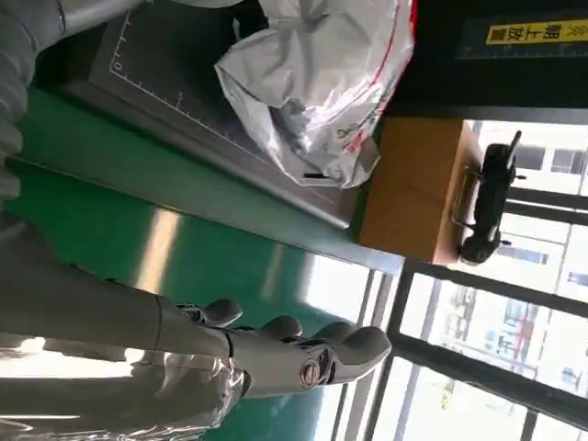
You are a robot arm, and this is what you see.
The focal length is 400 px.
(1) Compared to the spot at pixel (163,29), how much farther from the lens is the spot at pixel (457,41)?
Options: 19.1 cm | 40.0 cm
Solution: 19.1 cm
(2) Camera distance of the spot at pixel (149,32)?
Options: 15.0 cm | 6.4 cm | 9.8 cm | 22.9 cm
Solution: 22.9 cm
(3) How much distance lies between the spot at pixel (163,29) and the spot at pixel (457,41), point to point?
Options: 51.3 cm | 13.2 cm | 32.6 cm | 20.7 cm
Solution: 32.6 cm
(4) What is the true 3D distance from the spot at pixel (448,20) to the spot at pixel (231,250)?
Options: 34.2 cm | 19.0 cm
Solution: 34.2 cm
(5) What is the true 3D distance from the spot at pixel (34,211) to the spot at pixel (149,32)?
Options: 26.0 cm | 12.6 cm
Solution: 12.6 cm
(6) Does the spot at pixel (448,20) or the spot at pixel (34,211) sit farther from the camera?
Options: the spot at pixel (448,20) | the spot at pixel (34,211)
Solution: the spot at pixel (448,20)
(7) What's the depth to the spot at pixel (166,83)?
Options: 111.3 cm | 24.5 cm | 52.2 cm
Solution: 24.5 cm
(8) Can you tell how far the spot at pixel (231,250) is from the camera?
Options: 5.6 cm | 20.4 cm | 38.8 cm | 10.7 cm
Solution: 38.8 cm
